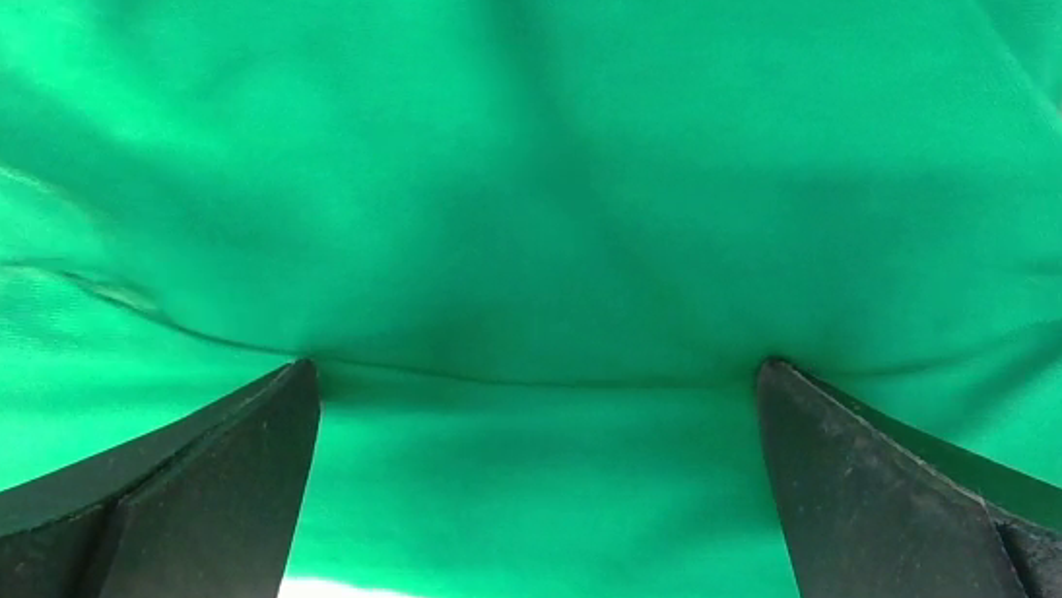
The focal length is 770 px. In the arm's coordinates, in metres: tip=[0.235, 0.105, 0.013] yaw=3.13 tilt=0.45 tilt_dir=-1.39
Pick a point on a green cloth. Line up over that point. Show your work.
Green cloth: at (538, 121)
Going straight down, the gripper lands at: (539, 369)
Gap right in the picture ~ 0.000 m
Gap up in the picture ~ 0.050 m
Picture right, in the arm's axes = (cos(yaw), sin(yaw)) = (cos(3.13), sin(3.13)) = (-1.000, 0.012)
Picture up, in the arm's axes = (-sin(yaw), cos(yaw)) = (-0.012, -1.000)
Move = gap right * picture right + gap up * picture up = 0.000 * (-1.000, 0.012) + 0.050 * (-0.012, -1.000) = (-0.001, -0.050) m
Target = tip + move = (0.235, 0.105) + (-0.001, -0.050) = (0.234, 0.055) m
Length of the move = sqrt((-0.001)**2 + (-0.050)**2) = 0.050 m
Lined up already (within 0.02 m)? 0.050 >= 0.02, so no
